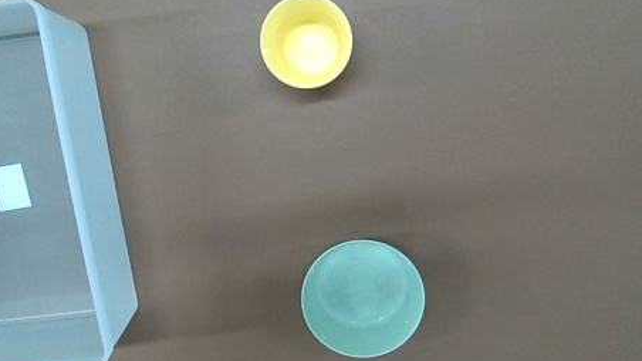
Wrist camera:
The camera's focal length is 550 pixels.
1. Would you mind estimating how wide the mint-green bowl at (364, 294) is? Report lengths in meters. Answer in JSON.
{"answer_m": 0.122}
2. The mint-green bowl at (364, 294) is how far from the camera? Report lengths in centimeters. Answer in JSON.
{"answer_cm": 57.7}
